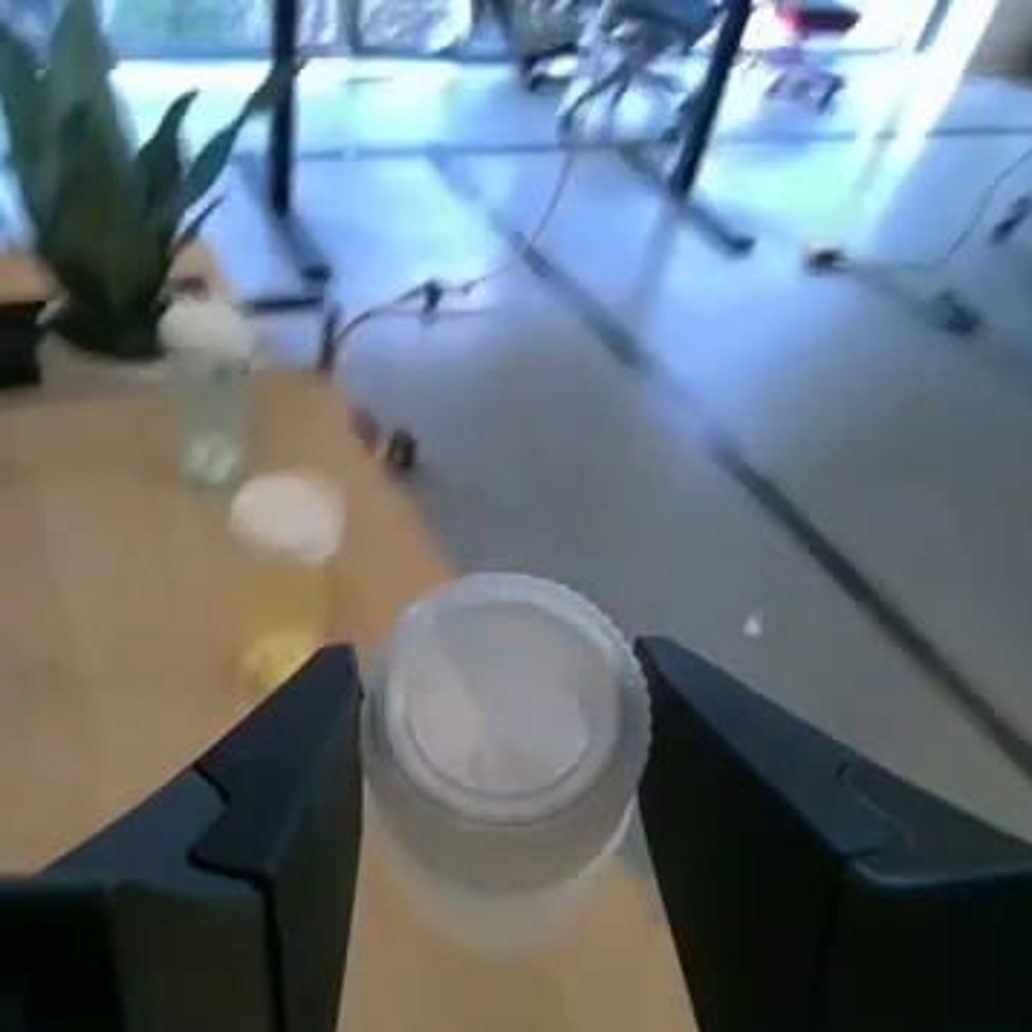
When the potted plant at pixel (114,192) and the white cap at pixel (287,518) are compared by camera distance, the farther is the potted plant.
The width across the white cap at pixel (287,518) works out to 1.1 in.
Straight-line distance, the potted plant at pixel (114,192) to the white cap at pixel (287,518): 12.0 in.
